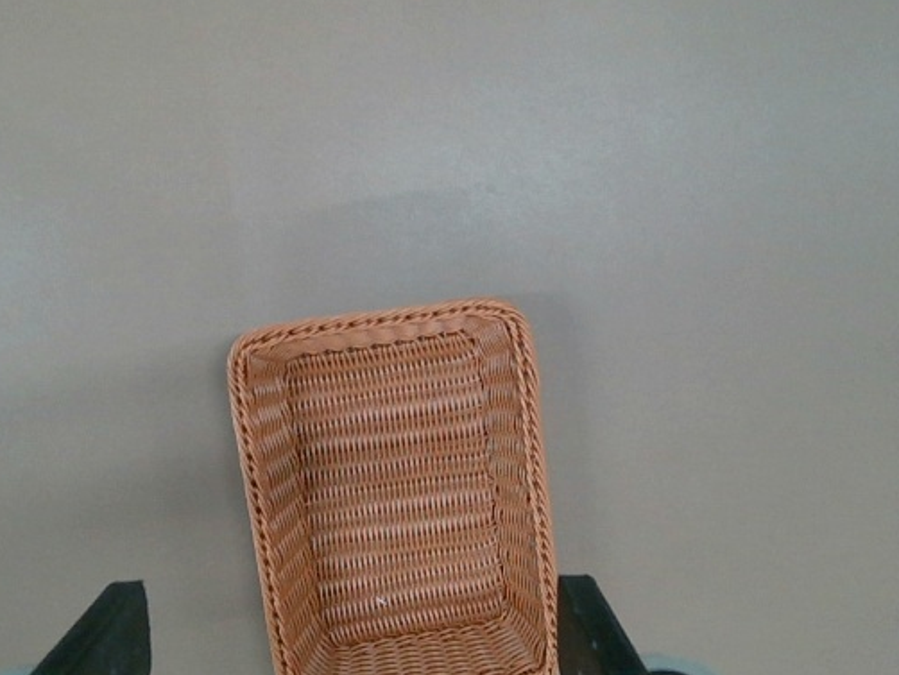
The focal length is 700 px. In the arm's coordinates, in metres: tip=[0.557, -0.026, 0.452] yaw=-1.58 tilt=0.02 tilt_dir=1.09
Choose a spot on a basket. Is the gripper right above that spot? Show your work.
Basket: pixel (389, 441)
Spot straight below the gripper: (392, 352)
Gap right in the picture ≈ -0.003 m
Gap up in the picture ≈ -0.078 m
Picture right, in the arm's axes = (cos(yaw), sin(yaw)) = (cos(-1.58), sin(-1.58)) = (-0.009, -1.000)
Picture up, in the arm's axes = (-sin(yaw), cos(yaw)) = (1.000, -0.009)
Move = gap right × picture right + gap up × picture up = -0.003 × (-0.009, -1.000) + (-0.078) × (1.000, -0.009) = (-0.078, 0.004) m
New position = tip + move = (0.557, -0.026) + (-0.078, 0.004) = (0.479, -0.022) m
Distance to move = √((-0.078)² + 0.004²) = 0.078 m
Lined up (within 0.02 m)? 0.078 ≥ 0.02, so no
